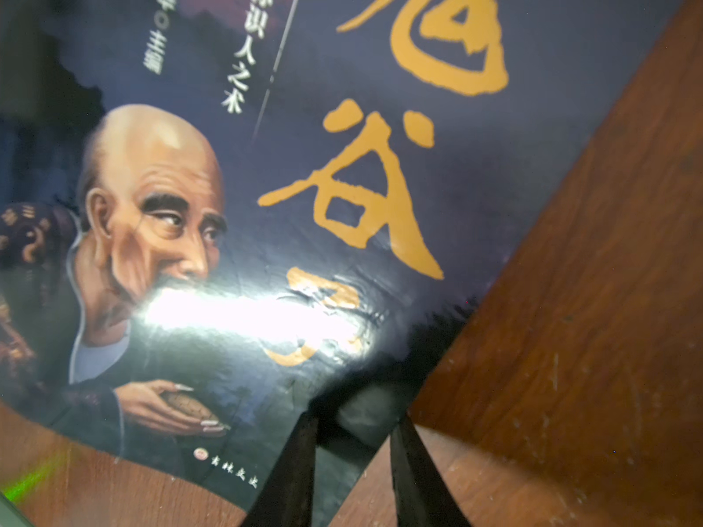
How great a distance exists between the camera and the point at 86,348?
0.116 meters

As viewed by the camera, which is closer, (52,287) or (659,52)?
(659,52)

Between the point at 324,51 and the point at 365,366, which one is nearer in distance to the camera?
the point at 324,51

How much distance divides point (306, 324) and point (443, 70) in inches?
2.78

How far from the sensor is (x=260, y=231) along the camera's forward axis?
0.279 ft

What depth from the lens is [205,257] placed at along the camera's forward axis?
0.300 ft

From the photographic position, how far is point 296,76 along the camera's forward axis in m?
0.071

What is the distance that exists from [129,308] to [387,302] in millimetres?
88

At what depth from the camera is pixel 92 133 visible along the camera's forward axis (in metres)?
0.090

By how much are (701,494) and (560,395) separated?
4.1cm

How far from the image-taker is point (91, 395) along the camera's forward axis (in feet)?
0.406

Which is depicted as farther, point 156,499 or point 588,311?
point 156,499

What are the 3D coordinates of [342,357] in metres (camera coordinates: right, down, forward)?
(-0.003, 0.027, 0.091)

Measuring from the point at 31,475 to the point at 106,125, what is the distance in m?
0.249

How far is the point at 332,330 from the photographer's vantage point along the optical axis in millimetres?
89

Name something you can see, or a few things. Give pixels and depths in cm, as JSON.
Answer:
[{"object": "bald old man", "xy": [159, 211], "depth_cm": 9.1}]

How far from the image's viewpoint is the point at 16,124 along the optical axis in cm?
9.7

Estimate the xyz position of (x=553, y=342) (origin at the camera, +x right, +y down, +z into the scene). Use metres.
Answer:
(0.055, 0.020, 0.079)
